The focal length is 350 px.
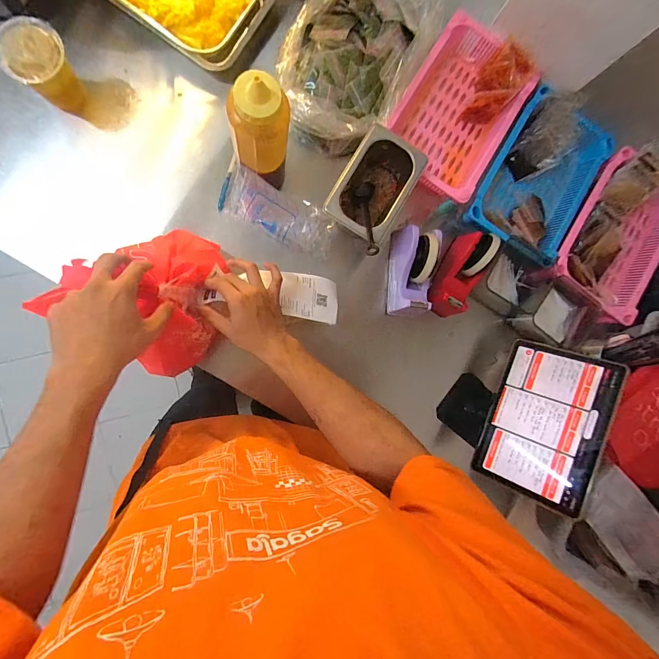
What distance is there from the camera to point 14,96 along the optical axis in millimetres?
574

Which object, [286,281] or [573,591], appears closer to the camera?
[573,591]

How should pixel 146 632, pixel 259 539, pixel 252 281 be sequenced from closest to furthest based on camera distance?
1. pixel 146 632
2. pixel 259 539
3. pixel 252 281

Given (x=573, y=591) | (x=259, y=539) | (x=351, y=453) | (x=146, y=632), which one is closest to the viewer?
(x=146, y=632)

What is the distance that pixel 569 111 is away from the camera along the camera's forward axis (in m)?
0.631

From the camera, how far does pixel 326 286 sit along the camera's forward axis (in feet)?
1.942

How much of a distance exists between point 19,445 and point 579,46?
2.963 ft

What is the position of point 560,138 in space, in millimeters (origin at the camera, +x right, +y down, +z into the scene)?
(427, -354, 653)

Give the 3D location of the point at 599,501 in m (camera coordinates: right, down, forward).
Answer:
(0.446, 0.285, 0.583)

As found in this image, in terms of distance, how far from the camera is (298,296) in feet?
1.848

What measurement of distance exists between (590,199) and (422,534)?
0.710 meters

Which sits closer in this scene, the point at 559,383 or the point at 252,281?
the point at 252,281

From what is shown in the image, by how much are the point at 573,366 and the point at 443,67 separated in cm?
58.4

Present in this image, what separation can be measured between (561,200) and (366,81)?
442mm

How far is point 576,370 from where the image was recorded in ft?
1.898

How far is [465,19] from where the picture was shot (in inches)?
24.62

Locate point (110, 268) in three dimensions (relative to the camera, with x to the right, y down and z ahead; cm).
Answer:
(-24.0, -6.6, 38.6)

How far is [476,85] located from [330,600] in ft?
2.725

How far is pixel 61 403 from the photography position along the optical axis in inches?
12.57

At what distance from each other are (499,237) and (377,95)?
32.3 cm

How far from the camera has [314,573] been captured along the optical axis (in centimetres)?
23.4

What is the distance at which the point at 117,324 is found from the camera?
0.360 meters

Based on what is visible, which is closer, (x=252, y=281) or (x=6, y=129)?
(x=252, y=281)
